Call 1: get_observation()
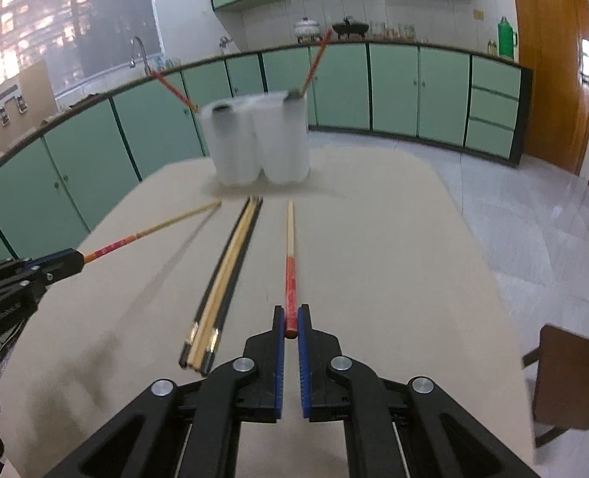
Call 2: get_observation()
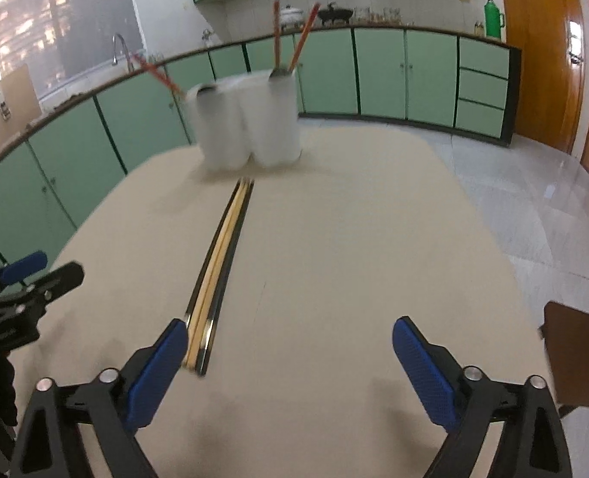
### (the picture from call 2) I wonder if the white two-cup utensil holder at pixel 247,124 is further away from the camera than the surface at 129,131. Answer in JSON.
{"estimate": false}

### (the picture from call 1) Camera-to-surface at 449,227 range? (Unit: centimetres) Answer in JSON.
{"estimate_cm": 27}

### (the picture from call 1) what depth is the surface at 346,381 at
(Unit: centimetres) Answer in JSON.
{"estimate_cm": 7}

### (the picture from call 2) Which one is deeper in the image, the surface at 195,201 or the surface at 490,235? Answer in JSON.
{"estimate": "surface at 195,201"}

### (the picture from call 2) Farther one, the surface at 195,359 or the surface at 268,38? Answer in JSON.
{"estimate": "surface at 268,38"}

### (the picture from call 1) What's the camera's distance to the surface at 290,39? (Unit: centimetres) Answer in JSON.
{"estimate_cm": 213}

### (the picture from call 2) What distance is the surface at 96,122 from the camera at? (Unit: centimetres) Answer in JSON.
{"estimate_cm": 100}

